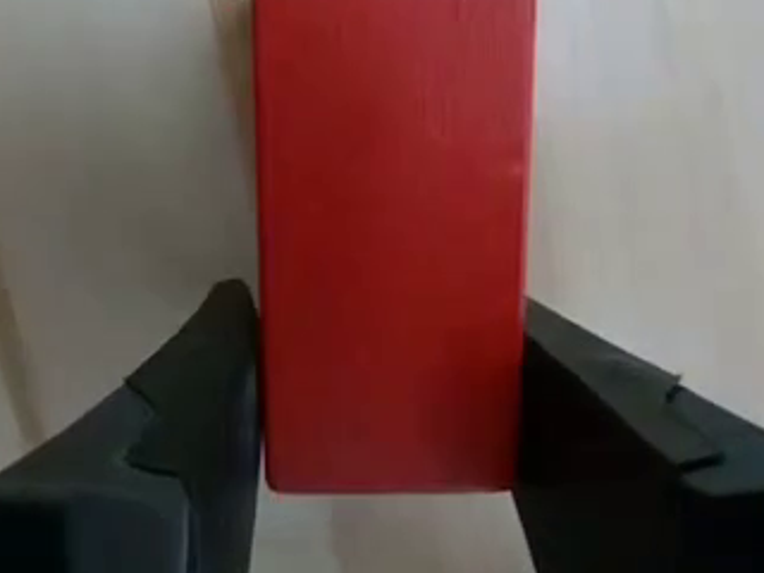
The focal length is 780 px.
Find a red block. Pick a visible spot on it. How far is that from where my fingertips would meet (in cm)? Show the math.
Where the fingertips would meet: pixel (381, 319), depth ≈ 10.9 cm
Red block: pixel (392, 41), depth ≈ 7.6 cm
Ahead = object depth − fingertip depth = 7.6 − 10.9 = -3.3 cm
Right of the fingertips ≈ -0.2 cm
Down from the fingertips ≈ -3.3 cm
Straight-line distance = √(ahead² + right² + down²) = √((-3.3)² + (-0.2)² + (-3.3)²) = 4.7 cm
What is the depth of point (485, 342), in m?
0.083
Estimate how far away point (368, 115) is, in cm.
7.7
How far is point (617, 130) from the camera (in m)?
0.110
